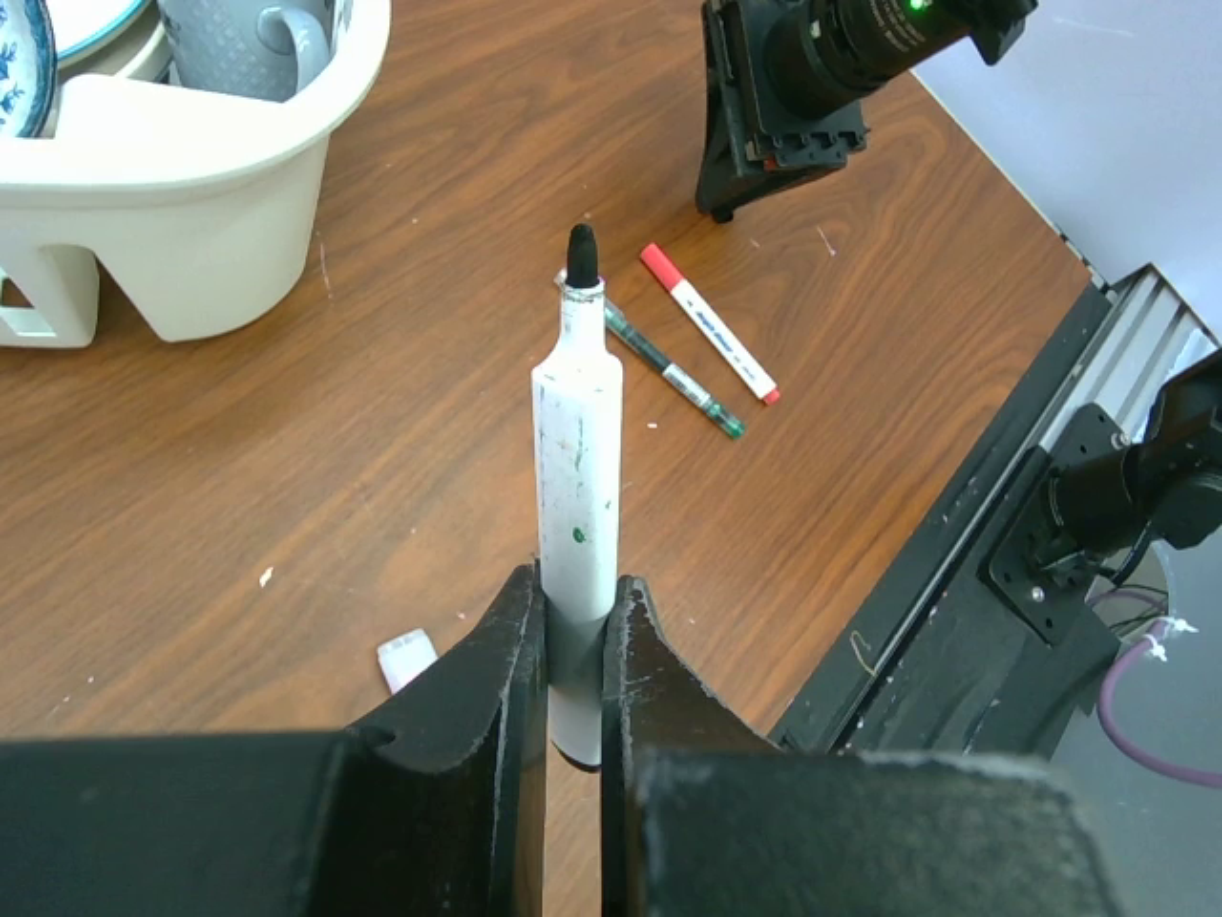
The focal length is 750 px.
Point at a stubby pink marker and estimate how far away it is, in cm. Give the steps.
Pixel: (655, 258)
Endpoints: (645, 248), (775, 400)
Size in the image = sqrt((775 - 645)**2 + (400 - 248)**2) = 200 px
Physical size ~ 12.2 cm
Depth = focal length * physical size / size in the image = 750 * 12.2 / 200 = 45.8 cm
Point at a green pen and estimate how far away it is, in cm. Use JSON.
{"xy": [701, 402], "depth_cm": 43.4}
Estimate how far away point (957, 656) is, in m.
0.447
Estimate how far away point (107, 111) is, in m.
0.259
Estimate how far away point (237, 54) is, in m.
0.295
